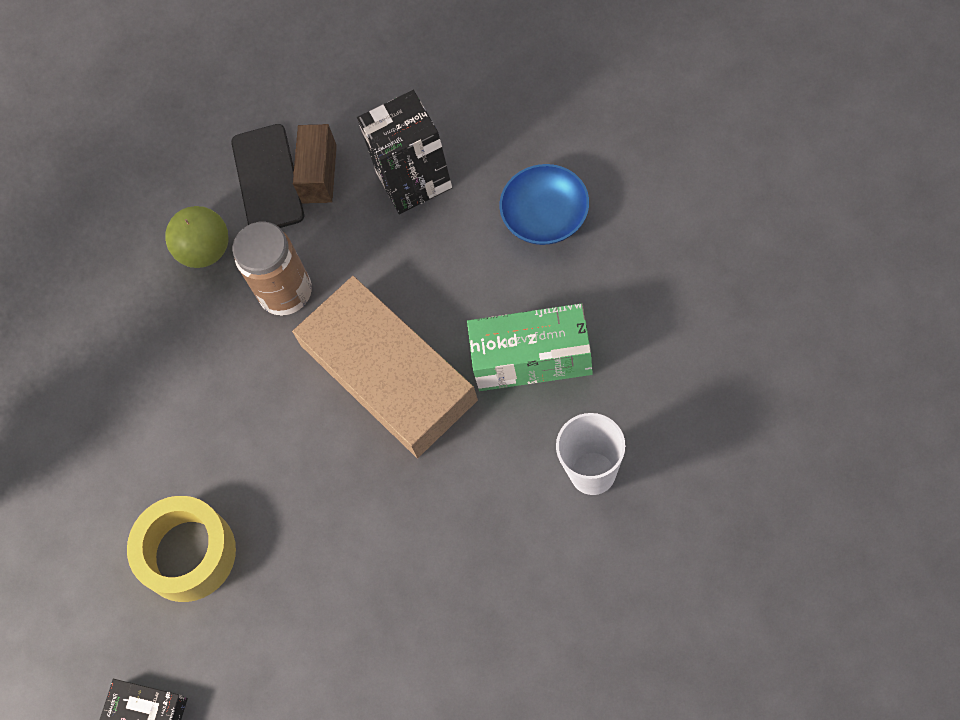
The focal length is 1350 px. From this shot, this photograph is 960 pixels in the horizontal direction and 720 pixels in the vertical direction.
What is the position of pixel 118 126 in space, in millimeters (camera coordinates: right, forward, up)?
(-476, 1773, 308)

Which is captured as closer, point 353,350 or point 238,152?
point 353,350

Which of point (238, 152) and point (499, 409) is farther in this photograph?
point (238, 152)

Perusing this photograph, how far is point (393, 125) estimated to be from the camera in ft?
5.15

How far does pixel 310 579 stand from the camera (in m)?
1.52

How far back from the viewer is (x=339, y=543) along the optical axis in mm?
1531

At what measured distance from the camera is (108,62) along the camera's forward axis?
1813mm

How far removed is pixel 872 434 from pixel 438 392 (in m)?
0.49

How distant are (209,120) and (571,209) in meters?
0.50

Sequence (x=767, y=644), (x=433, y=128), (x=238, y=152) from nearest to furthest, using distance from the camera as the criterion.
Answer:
(x=767, y=644), (x=433, y=128), (x=238, y=152)

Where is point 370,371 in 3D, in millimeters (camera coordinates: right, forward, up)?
(-126, 1553, -13)

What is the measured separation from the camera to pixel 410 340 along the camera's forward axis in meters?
1.56

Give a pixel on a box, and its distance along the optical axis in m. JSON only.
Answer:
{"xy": [386, 366], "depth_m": 1.553}

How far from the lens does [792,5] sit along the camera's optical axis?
1.73 m

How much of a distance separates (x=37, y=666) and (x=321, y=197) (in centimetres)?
64.7

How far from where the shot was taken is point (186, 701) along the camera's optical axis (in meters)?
1.48

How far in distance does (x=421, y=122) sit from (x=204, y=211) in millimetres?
293

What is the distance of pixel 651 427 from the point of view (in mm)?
1543
